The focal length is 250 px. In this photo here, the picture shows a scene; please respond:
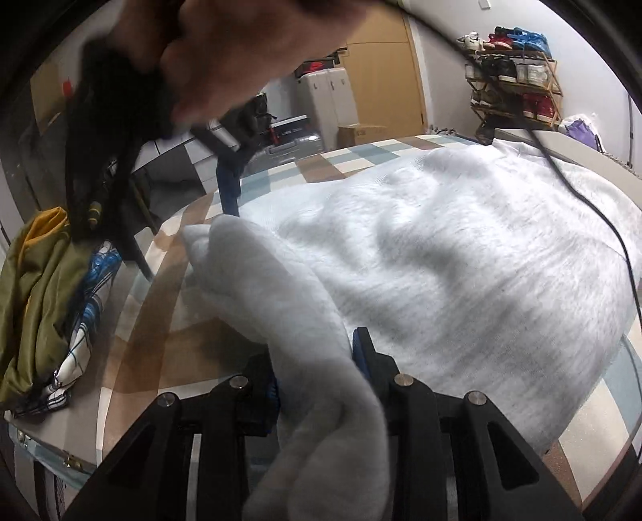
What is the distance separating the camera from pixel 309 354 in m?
0.092

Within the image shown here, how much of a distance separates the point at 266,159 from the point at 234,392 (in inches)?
53.28

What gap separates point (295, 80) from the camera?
143.3 cm

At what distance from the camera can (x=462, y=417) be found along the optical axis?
0.201 feet

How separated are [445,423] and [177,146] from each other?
176.0 cm

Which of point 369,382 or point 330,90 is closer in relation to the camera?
point 369,382

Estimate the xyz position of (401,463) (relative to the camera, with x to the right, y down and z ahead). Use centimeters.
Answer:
(2.1, 5.0, 4.8)

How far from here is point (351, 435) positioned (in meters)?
0.063

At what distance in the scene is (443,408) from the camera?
6.7cm

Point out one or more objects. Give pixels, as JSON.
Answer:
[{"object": "thin black cable", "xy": [582, 200]}]

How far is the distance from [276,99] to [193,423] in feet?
6.613

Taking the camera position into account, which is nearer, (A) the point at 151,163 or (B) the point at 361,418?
(B) the point at 361,418

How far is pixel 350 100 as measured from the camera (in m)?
1.260

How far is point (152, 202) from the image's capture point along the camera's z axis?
142.8 cm

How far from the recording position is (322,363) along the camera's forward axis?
0.088 m

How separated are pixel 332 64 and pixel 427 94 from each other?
104.0cm

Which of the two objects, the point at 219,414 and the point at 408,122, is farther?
the point at 408,122

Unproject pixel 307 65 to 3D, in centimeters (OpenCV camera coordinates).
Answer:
(-10.1, -133.1, 116.2)
